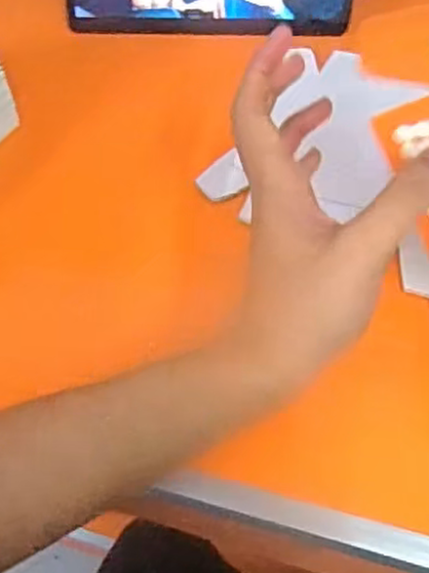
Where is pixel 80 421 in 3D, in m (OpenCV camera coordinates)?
(-0.062, 0.062, 0.319)

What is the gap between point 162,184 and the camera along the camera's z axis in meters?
0.538

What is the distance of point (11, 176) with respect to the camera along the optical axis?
514 mm

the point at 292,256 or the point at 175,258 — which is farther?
the point at 175,258

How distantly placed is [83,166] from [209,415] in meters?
0.288

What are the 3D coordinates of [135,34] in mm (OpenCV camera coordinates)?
(-73, -232, 622)

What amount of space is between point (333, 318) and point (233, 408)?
59 millimetres

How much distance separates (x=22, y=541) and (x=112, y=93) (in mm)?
371

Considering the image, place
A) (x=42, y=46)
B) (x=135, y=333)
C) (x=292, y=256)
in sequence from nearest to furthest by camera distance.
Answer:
(x=292, y=256) → (x=135, y=333) → (x=42, y=46)

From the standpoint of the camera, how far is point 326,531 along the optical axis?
15.42 inches

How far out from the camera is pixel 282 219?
0.306 m

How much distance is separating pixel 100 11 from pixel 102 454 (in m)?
0.443

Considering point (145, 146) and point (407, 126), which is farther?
point (145, 146)

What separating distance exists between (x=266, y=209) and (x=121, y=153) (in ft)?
0.864

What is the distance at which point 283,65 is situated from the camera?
0.332m

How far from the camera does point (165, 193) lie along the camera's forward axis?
1.759 feet

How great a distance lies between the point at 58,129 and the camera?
54.6 cm

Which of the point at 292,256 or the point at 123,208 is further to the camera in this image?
the point at 123,208

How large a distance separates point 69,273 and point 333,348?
10.30 inches

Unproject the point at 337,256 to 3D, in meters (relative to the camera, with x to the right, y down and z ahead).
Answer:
(0.050, -0.013, 0.294)

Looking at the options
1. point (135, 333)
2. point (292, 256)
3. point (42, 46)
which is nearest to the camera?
point (292, 256)

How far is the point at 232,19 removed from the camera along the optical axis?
619mm

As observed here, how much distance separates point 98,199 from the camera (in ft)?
1.726
